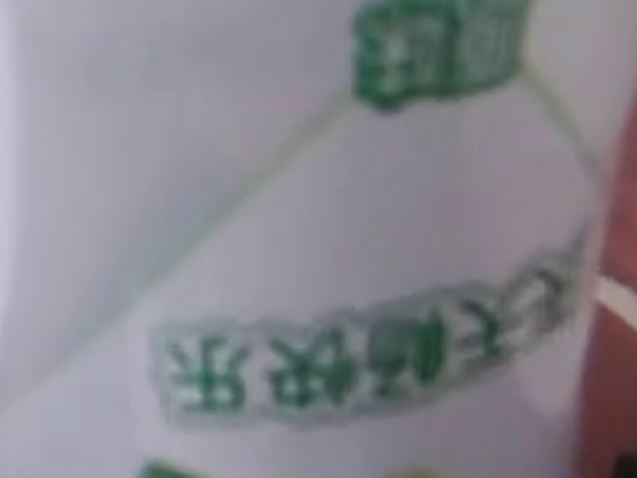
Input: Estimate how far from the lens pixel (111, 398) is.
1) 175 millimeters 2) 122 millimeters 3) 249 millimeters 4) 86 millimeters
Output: 4)
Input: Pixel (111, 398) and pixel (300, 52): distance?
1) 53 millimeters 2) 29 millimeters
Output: 2)
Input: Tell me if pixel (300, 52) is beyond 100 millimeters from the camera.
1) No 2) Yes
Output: 1)
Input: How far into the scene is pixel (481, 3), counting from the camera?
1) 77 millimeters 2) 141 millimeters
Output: 1)
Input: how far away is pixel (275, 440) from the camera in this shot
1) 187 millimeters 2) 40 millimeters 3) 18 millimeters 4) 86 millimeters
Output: 4)
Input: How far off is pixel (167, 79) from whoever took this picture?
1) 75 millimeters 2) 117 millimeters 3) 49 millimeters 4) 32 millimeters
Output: 1)
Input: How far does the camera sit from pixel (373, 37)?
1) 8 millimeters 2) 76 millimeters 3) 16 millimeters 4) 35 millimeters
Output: 2)
